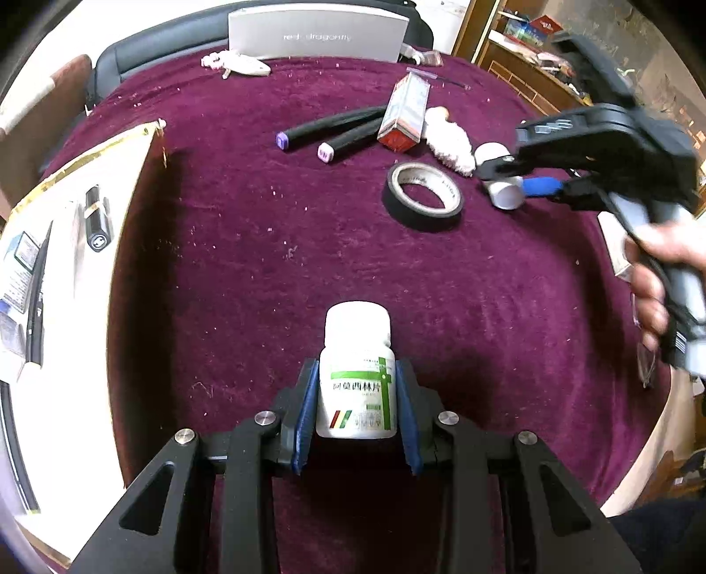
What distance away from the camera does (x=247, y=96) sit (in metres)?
0.237

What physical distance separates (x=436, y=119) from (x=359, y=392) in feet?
0.843

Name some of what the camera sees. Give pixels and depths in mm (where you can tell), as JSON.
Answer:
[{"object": "maroon tablecloth", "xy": [264, 264], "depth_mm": 152}, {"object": "black tape roll", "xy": [423, 194], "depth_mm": 197}, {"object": "grey box", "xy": [318, 35]}, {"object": "green label", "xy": [385, 397], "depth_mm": 97}]

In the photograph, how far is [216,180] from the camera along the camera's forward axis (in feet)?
0.575

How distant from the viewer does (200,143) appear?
193mm

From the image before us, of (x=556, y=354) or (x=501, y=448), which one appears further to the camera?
(x=556, y=354)

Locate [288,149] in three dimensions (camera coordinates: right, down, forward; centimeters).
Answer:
(-5.6, -12.6, 19.9)

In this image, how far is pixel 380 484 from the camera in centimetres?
11.2

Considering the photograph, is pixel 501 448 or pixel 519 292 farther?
pixel 519 292

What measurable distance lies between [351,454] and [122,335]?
0.484ft

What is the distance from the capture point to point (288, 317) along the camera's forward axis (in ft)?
0.465

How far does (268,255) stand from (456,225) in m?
0.136

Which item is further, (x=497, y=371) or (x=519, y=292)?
(x=519, y=292)

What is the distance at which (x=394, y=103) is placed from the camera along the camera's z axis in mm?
199

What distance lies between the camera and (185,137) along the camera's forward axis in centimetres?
19.6

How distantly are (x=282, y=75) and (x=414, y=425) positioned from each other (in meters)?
0.417

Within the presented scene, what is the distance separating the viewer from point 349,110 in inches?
9.50

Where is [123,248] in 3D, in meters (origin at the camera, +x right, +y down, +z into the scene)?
(-0.164, -0.036, 0.138)
